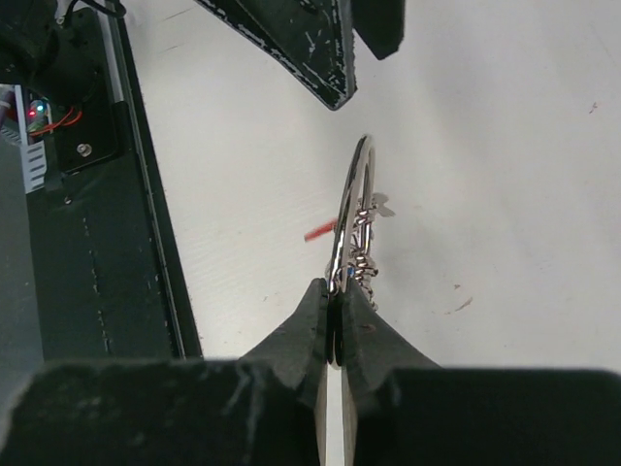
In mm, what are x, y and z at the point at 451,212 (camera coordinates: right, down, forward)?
(126, -19, 365)

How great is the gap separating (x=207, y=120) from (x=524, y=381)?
445 mm

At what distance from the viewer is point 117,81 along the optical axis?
1.571 feet

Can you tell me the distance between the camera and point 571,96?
366mm

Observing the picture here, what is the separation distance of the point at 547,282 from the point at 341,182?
0.199 metres

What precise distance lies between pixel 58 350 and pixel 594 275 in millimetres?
488

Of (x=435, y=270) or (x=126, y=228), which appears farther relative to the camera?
(x=126, y=228)

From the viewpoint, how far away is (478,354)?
0.333 meters

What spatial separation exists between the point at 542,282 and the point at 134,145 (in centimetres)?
41.8

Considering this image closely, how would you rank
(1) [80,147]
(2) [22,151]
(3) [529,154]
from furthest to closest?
(2) [22,151] > (1) [80,147] > (3) [529,154]

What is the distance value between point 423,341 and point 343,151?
0.616ft

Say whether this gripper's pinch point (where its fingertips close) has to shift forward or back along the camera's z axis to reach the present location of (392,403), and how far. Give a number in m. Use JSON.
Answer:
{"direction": "back", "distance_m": 0.116}

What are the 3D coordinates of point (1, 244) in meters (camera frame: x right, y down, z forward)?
(-0.322, 0.012, 0.458)

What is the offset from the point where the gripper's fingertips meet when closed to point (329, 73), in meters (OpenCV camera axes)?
(-0.002, -0.077, 0.003)

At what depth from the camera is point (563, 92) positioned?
368 millimetres

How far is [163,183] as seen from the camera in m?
0.434

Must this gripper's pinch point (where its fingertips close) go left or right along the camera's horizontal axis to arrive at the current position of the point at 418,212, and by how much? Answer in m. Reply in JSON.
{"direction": "right", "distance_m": 0.088}

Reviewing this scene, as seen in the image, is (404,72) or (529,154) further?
(404,72)

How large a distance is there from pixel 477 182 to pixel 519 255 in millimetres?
74

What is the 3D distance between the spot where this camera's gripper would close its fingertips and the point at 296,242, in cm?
24.1

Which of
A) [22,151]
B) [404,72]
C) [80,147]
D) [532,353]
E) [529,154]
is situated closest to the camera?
[532,353]

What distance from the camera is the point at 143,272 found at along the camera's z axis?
1.362 ft

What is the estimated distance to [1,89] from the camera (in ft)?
1.682

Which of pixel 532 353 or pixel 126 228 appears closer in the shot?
pixel 532 353

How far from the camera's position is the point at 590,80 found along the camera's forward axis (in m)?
0.366

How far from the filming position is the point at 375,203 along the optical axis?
1.238ft

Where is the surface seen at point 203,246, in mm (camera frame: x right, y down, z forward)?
(-101, 13, 407)
